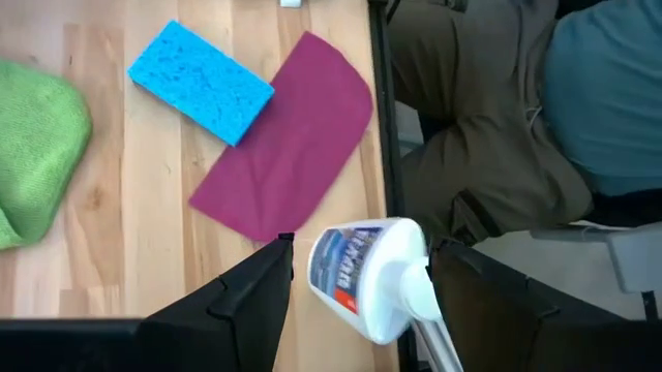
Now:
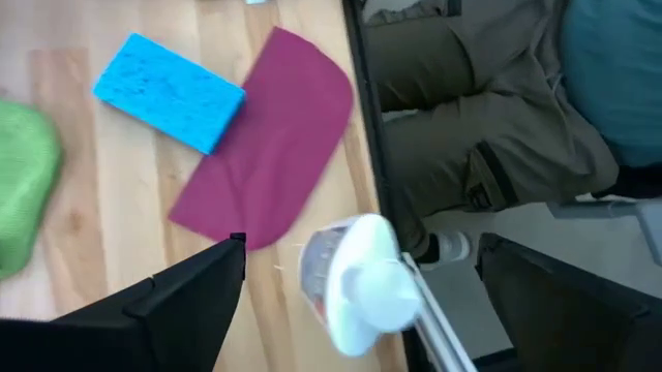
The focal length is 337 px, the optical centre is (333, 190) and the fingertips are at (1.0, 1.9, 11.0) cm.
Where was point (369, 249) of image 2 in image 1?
[405, 249]
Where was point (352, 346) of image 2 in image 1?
[384, 334]
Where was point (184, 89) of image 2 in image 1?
[217, 81]
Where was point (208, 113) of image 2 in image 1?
[238, 106]
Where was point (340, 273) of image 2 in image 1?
[376, 269]
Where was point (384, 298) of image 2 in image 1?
[427, 291]
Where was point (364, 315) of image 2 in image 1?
[405, 306]
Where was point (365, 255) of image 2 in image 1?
[401, 255]
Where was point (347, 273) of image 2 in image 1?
[382, 269]
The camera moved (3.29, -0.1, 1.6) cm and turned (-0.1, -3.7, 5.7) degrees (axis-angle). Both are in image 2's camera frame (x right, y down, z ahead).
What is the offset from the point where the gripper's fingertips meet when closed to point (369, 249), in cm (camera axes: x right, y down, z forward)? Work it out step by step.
In image 1: (405, 249)
Lens distortion: small
Corrected for the turn = (405, 249) rotated by (0.1, 3.7, -5.7) degrees = (434, 241)
Shift in x = 434 - 369 = 65 px
Pixels from centre = 434 - 333 = 101 px
Depth = (focal length * move right - pixels from centre * move ahead) / shift = (337 * 3.29 - 101 * 1.6) / 65 = (1108.73 - 161.6) / 65 = 947.13 / 65 = 14.6 cm
Right of the camera = (x - centre x) * depth / focal length = (369 - 333) * 14.6 / 337 = 1.6 cm
Down from the camera = (y - centre y) * depth / focal length = (249 - 190) * 14.6 / 337 = 2.6 cm
From the fingertips = (right, down, depth) - fingertips = (1.6, 2.6, 14.6) - (1.0, 1.9, 11.0) = (0.6, 0.7, 3.6) cm
Would closing now pinch that exact spot? no
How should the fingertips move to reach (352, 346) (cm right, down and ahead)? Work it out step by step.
In image 1: (384, 334)
Lens distortion: small
Corrected for the turn = (384, 334) rotated by (0.1, 3.7, -5.7) degrees = (421, 328)
Shift in x = 421 - 352 = 69 px
Pixels from centre = 421 - 333 = 88 px
Depth = (focal length * move right - pixels from centre * move ahead) / shift = (337 * 3.29 - 88 * 1.6) / 69 = (1108.73 - 140.8) / 69 = 967.93 / 69 = 14.0 cm
Right of the camera = (x - centre x) * depth / focal length = (352 - 333) * 14.0 / 337 = 0.8 cm
Down from the camera = (y - centre y) * depth / focal length = (346 - 190) * 14.0 / 337 = 6.5 cm
From the fingertips = (right, down, depth) - fingertips = (0.8, 6.5, 14.0) - (1.0, 1.9, 11.0) = (-0.2, 4.6, 3.0) cm
Would closing now pinch that exact spot? no
